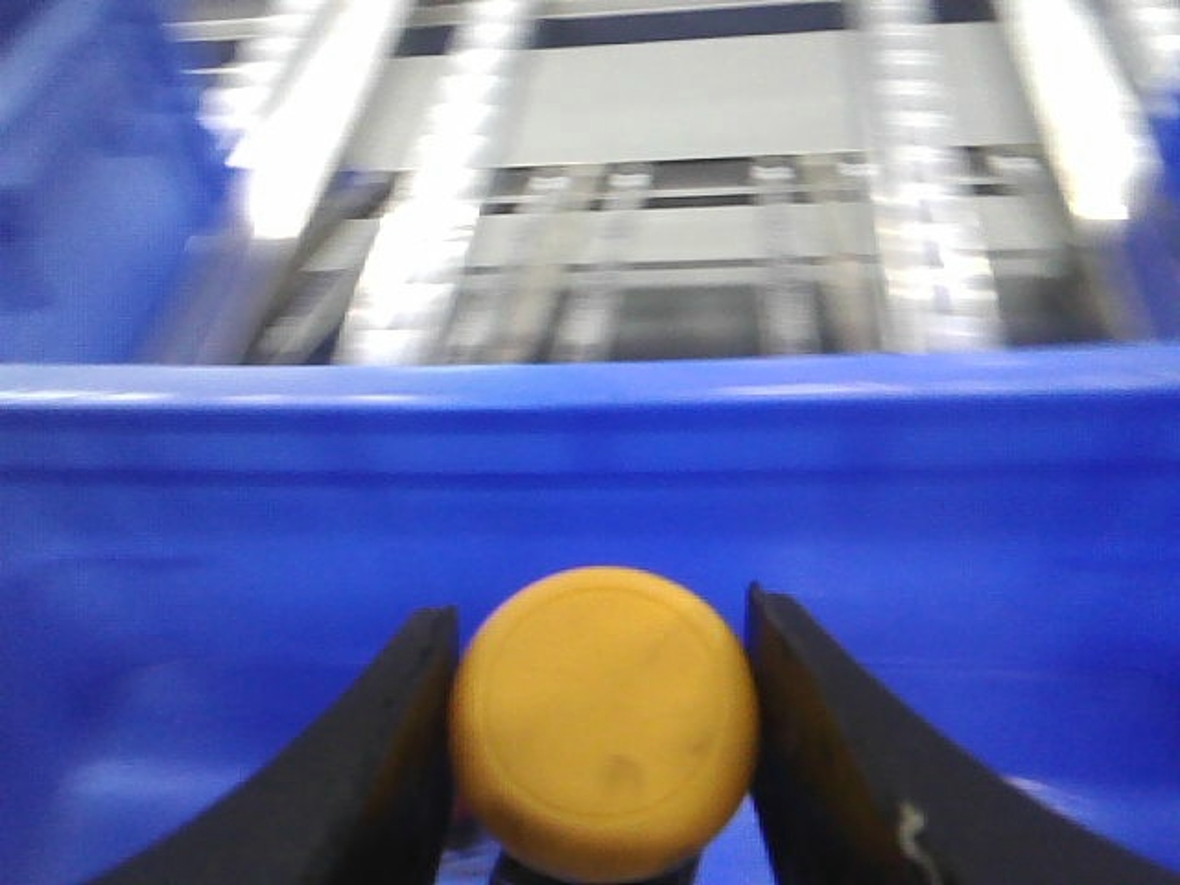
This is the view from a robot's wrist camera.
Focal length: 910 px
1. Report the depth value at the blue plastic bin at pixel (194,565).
Approx. 31.1 centimetres.
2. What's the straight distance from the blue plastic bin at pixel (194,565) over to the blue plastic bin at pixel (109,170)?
Approx. 24.7 centimetres.
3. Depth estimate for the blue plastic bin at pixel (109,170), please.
Approx. 45.4 centimetres.
